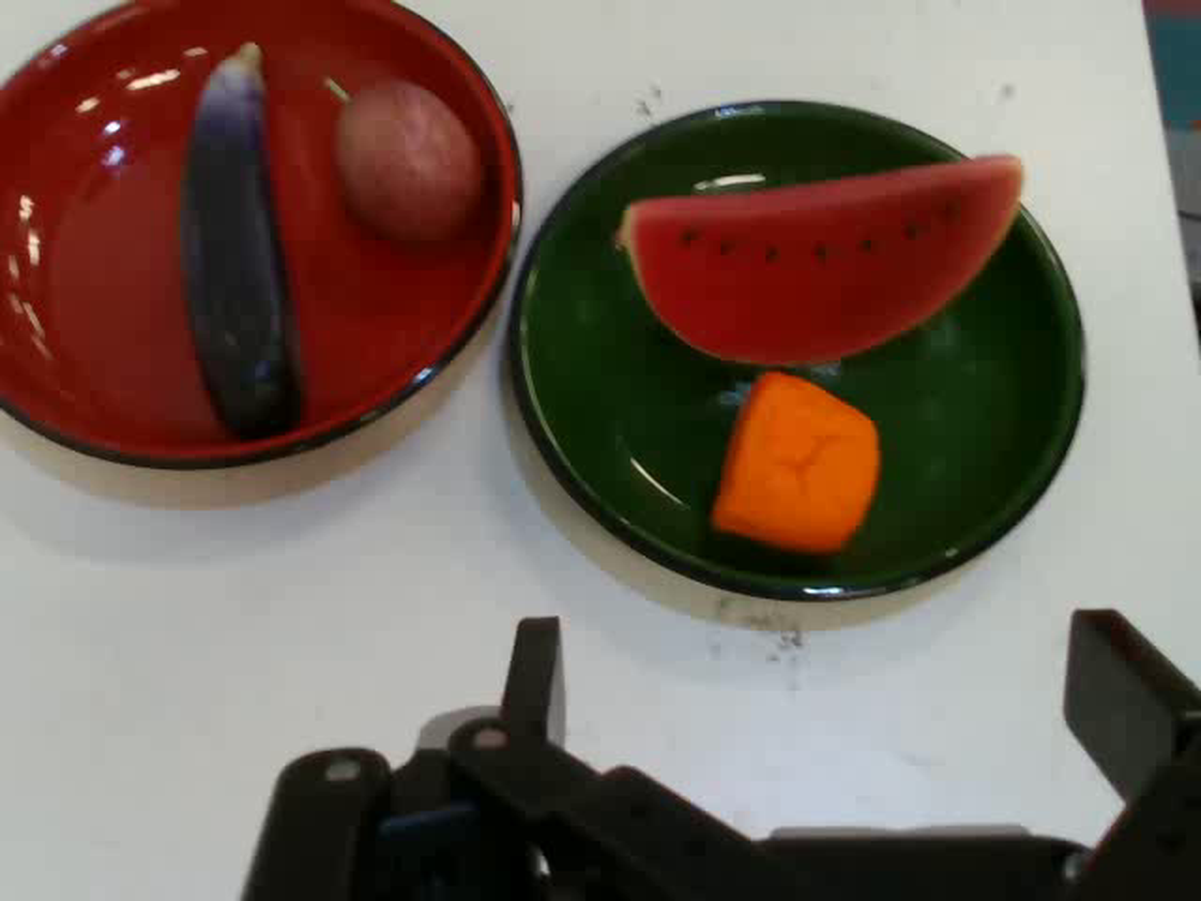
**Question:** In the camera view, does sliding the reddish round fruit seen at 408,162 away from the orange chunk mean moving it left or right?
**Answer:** left

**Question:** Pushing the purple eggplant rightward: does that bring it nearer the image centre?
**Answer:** yes

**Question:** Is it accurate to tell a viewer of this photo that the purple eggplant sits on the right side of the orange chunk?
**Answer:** no

